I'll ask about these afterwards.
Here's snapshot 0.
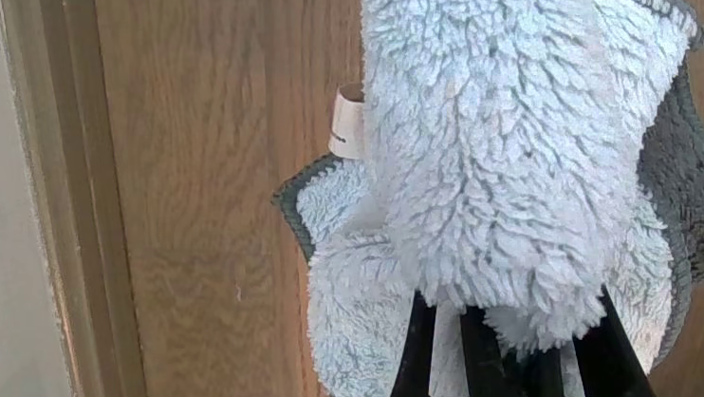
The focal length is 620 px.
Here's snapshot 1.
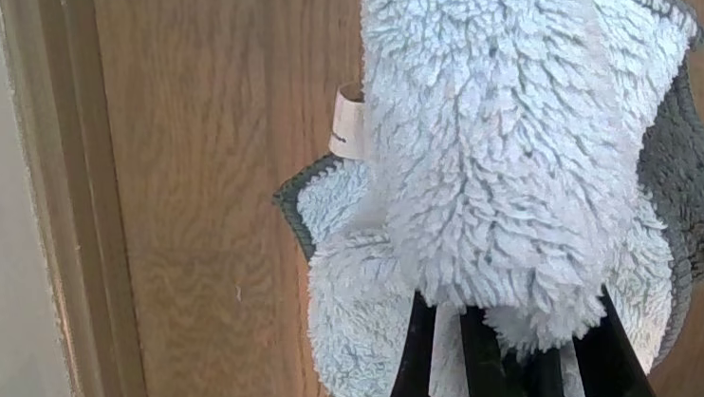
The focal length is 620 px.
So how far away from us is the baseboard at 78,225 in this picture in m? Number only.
0.452
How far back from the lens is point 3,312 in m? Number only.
0.413
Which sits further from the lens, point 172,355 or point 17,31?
point 172,355
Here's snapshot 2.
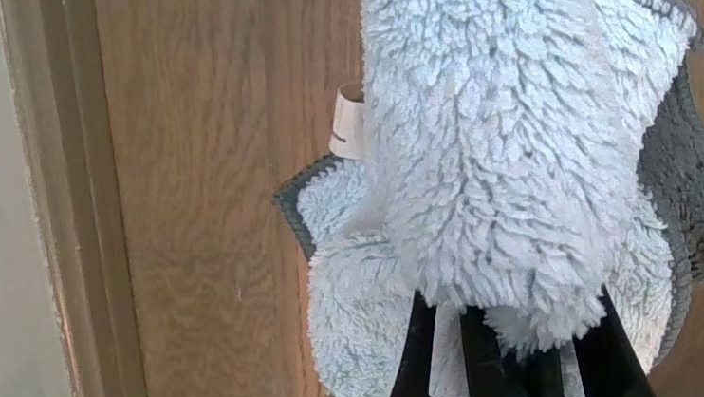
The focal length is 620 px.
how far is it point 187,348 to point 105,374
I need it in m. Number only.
0.067
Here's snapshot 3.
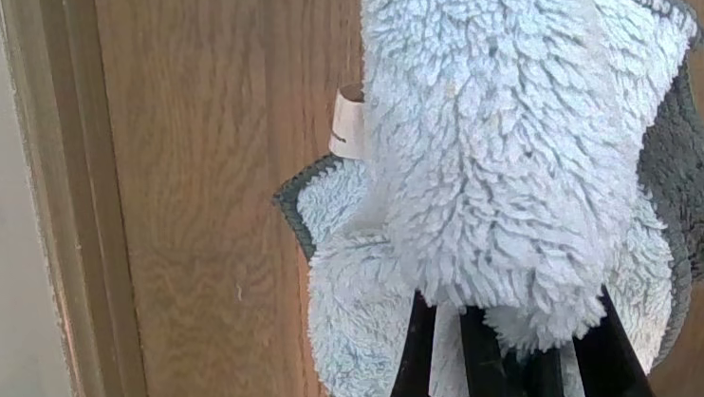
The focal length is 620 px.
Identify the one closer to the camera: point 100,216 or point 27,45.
point 27,45
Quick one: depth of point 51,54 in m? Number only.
0.419
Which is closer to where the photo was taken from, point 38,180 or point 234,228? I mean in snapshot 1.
point 38,180
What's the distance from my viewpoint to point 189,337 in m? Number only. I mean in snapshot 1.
0.539
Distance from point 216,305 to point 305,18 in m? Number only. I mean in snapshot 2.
0.240
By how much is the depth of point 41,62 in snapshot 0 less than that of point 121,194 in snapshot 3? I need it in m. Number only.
0.090
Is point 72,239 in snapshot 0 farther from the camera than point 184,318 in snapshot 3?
no
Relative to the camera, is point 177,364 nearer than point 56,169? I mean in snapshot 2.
no
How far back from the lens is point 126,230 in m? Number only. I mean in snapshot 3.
0.513
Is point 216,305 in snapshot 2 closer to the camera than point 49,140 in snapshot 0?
no
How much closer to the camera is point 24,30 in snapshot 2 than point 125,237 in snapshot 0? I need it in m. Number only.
0.113
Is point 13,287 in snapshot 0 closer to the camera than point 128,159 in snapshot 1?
yes
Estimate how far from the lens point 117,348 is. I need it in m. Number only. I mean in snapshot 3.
0.510
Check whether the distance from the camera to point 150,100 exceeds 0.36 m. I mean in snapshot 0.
yes
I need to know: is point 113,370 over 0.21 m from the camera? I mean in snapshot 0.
yes
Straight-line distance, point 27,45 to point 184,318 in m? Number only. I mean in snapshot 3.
0.235
